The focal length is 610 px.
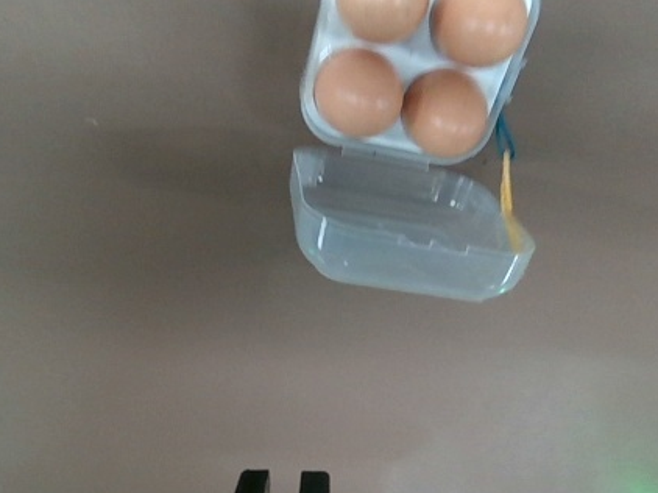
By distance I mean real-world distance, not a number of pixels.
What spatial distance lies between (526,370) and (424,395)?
82 millimetres

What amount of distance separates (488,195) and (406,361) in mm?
173

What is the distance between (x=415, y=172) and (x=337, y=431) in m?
0.260

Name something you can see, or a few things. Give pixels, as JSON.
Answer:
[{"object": "lid", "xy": [412, 226]}]

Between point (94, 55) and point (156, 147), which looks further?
point (156, 147)

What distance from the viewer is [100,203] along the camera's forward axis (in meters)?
0.360

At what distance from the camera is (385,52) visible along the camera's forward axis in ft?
0.942

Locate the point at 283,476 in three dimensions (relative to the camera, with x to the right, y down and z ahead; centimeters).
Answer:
(-4.1, 20.4, 52.6)

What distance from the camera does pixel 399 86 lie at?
28.7 centimetres

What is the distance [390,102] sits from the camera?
28.4 cm

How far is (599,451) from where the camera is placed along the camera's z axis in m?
0.544

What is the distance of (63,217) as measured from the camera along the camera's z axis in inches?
14.28

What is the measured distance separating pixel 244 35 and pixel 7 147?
147 millimetres

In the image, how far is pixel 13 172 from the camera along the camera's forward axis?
0.344 meters

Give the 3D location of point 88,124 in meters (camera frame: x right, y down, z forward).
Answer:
(-0.132, -0.067, 0.332)

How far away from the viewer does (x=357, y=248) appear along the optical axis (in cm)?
25.9

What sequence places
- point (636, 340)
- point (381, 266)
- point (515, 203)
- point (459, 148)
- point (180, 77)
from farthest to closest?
1. point (636, 340)
2. point (515, 203)
3. point (180, 77)
4. point (459, 148)
5. point (381, 266)

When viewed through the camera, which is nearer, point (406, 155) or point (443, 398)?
point (406, 155)
